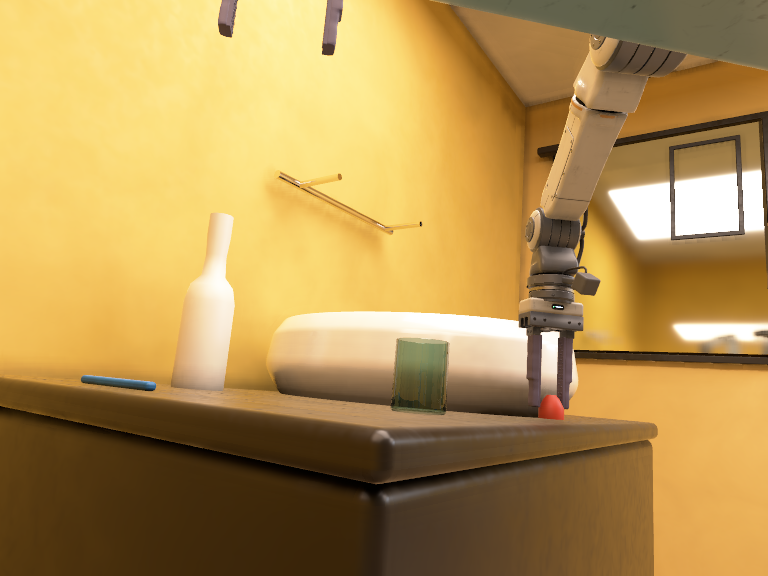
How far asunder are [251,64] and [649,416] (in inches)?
84.53

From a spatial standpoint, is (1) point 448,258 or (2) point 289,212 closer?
(2) point 289,212

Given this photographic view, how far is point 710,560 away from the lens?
2143mm

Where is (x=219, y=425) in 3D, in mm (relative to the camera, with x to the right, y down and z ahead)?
(-143, 119, 463)

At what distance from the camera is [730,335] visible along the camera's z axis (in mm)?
2236

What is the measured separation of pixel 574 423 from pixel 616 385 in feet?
6.099

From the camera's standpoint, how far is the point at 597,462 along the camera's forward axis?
2.869 feet

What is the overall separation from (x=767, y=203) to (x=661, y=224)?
1.325ft

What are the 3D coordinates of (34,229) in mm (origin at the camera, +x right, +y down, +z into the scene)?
(-607, -102, 927)

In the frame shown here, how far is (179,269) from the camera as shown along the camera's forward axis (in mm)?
1158

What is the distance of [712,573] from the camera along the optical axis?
6.992 ft

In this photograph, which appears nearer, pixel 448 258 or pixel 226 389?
pixel 226 389

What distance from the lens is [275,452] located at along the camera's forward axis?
422mm

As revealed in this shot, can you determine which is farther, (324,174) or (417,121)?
(417,121)

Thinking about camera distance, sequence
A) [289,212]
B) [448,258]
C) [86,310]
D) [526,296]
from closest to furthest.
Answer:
[86,310], [289,212], [448,258], [526,296]

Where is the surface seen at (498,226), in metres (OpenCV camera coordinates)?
(0.565, -0.303, 2.633)

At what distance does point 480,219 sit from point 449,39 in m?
0.783

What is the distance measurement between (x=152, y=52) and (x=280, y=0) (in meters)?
0.474

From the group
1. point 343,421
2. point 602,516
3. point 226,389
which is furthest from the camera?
point 226,389

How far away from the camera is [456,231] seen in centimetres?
225.5

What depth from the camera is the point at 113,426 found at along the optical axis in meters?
0.562

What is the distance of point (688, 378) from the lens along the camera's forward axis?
231.2 centimetres

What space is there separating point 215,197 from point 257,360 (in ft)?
1.338
